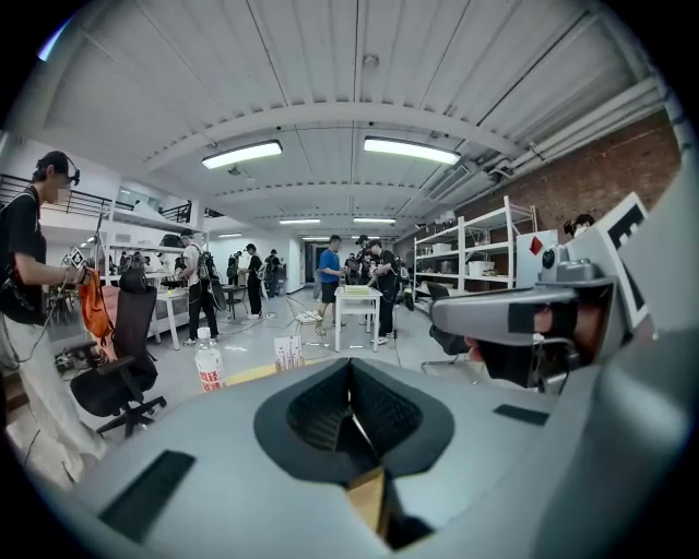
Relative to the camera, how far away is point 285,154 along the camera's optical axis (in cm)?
215.9

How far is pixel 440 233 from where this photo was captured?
9.964 ft

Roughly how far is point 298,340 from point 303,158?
2892 mm

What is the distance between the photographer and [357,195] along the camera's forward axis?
3731 millimetres

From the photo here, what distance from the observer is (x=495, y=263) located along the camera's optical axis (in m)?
2.309

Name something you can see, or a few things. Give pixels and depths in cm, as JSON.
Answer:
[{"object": "bottle", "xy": [208, 367], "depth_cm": 28.6}]

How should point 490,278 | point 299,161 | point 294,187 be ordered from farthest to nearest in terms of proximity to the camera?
point 294,187
point 299,161
point 490,278

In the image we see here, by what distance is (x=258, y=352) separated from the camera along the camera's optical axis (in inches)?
76.37

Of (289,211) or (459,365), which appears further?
(289,211)

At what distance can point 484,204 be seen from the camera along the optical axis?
8.086ft

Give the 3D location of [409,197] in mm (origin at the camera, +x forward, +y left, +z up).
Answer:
(3596, -1443, 1983)

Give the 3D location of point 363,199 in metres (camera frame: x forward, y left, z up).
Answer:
(3.964, -0.362, 2.054)

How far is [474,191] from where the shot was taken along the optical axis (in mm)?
2501

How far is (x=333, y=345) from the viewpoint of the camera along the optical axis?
2.283 m

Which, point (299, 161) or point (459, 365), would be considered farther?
point (299, 161)

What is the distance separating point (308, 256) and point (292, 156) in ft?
11.272

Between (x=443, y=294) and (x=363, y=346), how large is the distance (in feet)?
4.790

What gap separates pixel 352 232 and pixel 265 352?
4.277 metres
